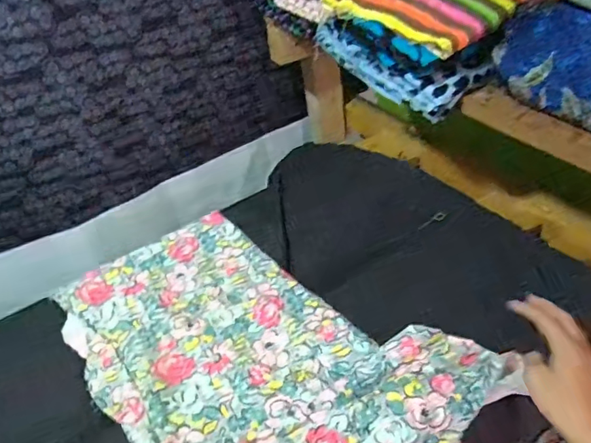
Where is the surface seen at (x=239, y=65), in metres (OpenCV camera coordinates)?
(-0.096, -0.266, 0.897)

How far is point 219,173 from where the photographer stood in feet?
3.322

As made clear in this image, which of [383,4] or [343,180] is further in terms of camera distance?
[343,180]

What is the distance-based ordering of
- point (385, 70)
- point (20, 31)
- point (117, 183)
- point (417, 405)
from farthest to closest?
point (117, 183) > point (20, 31) > point (385, 70) > point (417, 405)

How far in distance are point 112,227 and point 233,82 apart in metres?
0.336

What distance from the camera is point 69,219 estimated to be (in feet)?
2.770

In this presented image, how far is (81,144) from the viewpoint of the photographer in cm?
79.9

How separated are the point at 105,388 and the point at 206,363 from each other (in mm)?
115

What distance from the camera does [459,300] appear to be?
65.0cm

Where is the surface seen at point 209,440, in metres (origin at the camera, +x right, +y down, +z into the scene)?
(-0.084, 0.214, 0.500)

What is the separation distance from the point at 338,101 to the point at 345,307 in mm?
417

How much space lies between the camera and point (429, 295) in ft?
2.210

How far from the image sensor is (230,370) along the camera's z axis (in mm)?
569

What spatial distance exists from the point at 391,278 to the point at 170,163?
0.426m

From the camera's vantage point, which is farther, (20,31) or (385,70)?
(20,31)

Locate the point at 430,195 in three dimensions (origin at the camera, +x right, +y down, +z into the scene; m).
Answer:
(0.196, -0.037, 0.749)

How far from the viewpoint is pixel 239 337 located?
0.603 metres

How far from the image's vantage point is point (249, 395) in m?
0.545

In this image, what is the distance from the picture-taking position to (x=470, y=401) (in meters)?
0.494

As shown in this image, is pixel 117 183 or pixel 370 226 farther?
pixel 117 183

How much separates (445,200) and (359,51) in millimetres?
257

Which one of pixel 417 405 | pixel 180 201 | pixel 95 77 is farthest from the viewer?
pixel 180 201

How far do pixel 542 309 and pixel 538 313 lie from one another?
1.0cm
